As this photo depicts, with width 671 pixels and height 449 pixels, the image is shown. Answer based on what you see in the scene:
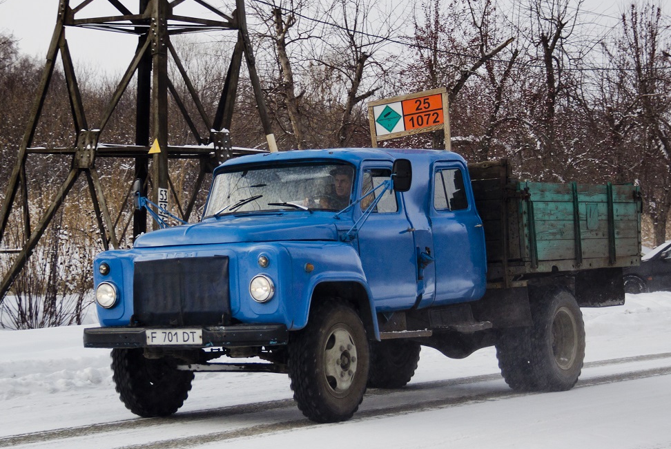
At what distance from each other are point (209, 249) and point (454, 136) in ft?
67.5

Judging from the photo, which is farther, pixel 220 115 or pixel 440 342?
pixel 220 115

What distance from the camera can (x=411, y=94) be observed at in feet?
52.9

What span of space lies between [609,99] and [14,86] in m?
33.1

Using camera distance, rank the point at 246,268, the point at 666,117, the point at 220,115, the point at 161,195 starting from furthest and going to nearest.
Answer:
the point at 666,117 > the point at 220,115 > the point at 161,195 > the point at 246,268

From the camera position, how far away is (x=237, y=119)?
31.6 meters

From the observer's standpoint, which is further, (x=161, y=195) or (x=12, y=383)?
(x=161, y=195)

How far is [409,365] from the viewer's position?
10477 millimetres

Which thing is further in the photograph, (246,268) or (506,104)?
(506,104)

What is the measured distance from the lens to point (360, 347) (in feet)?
25.7

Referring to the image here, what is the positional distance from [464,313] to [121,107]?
49474 millimetres

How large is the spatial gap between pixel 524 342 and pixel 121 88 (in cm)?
782

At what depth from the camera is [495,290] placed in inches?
388

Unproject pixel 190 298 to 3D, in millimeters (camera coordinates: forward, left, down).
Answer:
(7512, 1091, 552)

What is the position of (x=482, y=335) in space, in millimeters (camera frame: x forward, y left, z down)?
(10094, -1480, 1118)

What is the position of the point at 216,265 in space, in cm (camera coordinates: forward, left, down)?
(740, 88, 30)

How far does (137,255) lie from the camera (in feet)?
25.7

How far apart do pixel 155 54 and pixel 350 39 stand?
1100 centimetres

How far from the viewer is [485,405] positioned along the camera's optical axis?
8.83m

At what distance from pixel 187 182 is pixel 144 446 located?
3434 centimetres

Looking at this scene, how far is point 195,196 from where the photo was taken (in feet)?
53.3

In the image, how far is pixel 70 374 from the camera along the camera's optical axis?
10360 millimetres

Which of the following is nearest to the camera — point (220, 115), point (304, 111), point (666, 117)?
point (220, 115)
